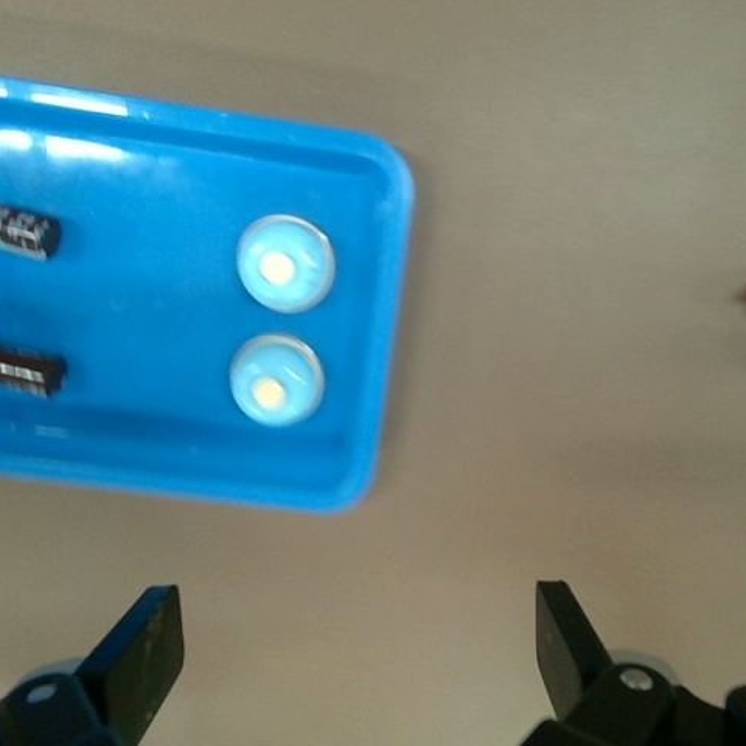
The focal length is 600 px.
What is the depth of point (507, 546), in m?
0.485
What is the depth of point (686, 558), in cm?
49.2
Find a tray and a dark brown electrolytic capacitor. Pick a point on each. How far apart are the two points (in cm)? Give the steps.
Tray: at (154, 187), depth ≈ 40.4 cm
Dark brown electrolytic capacitor: at (38, 373), depth ≈ 40.6 cm
Gap in the image plane ≈ 15.0 cm
Depth gap = 40.6 - 40.4 = 0.2 cm
Total distance = sqrt(gap in the image plane^2 + depth gap^2) = sqrt(15.0^2 + 0.2^2) = 15.0 cm
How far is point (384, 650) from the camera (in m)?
0.508
